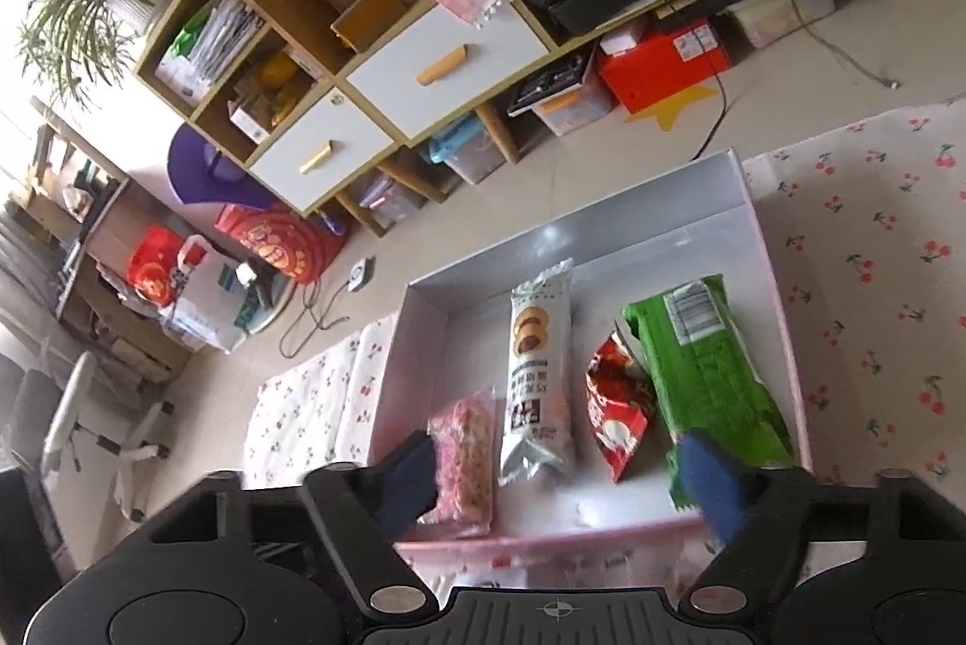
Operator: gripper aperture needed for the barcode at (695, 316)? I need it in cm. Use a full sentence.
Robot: The span of the barcode at (695, 316) from edge to edge is 2.2 centimeters.
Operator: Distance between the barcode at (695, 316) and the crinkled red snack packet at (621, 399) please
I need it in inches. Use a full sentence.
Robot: The vector from the barcode at (695, 316) to the crinkled red snack packet at (621, 399) has a length of 2.0 inches.
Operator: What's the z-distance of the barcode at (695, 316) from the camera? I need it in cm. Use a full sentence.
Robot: The range from the camera to the barcode at (695, 316) is 24.1 centimeters.
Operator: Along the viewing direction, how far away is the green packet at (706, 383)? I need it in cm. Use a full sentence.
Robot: From the lens, the green packet at (706, 383) is about 21.9 centimeters away.
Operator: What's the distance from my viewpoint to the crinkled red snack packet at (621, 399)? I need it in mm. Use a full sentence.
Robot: Relative to the camera, the crinkled red snack packet at (621, 399) sits at a depth of 250 millimeters.
